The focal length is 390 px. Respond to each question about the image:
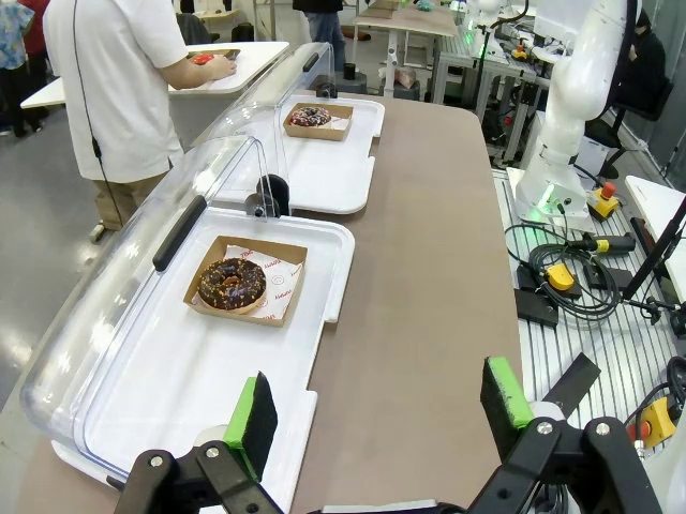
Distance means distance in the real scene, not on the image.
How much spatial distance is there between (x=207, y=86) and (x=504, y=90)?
221.4 cm

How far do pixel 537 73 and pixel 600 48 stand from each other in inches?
63.92

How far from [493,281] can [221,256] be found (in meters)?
0.414

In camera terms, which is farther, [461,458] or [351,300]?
[351,300]

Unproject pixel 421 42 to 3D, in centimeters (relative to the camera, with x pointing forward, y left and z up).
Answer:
(419.6, -97.8, 271.2)

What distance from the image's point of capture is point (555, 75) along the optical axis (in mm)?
733

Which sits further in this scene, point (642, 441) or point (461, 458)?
point (642, 441)

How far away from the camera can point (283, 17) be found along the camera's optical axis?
339.3cm

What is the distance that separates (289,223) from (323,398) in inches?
11.14

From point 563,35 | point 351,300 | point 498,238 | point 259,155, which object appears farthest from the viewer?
point 563,35

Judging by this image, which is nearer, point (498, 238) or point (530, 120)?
point (498, 238)

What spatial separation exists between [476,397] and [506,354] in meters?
0.081

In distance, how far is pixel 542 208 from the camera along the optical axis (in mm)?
893

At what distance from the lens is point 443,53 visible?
6.642 ft

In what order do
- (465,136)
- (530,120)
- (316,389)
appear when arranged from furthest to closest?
1. (530,120)
2. (465,136)
3. (316,389)

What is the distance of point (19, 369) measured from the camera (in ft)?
4.161

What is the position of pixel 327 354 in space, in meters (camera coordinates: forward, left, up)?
(0.476, 0.019, -0.116)

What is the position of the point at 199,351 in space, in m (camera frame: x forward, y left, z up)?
(0.461, 0.181, -0.114)

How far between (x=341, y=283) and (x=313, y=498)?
27.8cm

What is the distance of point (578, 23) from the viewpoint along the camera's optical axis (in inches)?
64.68

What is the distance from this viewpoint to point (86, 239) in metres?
1.832

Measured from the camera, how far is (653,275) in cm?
76.6

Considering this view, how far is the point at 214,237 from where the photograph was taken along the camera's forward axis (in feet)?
1.945
